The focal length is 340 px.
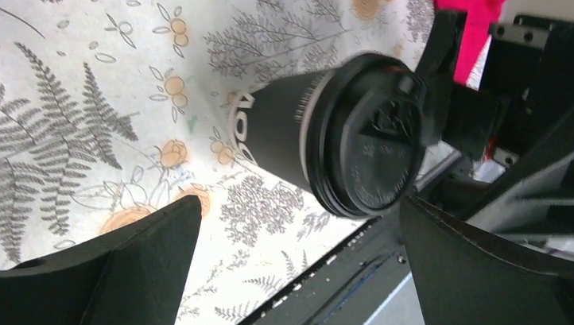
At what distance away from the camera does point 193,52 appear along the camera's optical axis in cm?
22.5

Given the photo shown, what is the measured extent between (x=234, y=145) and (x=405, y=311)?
38.7 cm

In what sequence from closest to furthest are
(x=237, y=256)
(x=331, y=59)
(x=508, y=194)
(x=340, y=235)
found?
(x=508, y=194), (x=237, y=256), (x=331, y=59), (x=340, y=235)

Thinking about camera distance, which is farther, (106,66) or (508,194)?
(106,66)

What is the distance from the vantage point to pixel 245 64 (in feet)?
0.82

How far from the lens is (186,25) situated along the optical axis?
0.22 m

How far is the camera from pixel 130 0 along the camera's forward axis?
196 millimetres

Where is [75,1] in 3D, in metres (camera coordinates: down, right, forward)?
(-0.083, -0.109, 0.180)

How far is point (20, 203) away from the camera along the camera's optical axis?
0.18 meters

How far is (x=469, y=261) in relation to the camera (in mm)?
85

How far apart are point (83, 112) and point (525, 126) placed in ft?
0.88

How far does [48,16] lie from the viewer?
0.17 meters

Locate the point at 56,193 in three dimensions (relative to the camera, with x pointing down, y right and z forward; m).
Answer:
(0.017, -0.123, 0.189)

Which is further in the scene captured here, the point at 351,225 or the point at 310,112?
the point at 351,225

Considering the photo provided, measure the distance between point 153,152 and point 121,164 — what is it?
0.02 metres

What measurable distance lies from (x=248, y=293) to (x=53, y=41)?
222 millimetres

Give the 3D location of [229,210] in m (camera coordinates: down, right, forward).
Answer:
(0.037, -0.043, 0.264)

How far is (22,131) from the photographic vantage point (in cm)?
17.6

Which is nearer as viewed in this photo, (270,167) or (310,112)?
(310,112)

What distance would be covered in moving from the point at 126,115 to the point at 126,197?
0.05m

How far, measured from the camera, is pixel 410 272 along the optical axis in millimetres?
473

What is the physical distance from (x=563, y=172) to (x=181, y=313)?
0.26 metres

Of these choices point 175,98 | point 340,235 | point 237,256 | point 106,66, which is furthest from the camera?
point 340,235
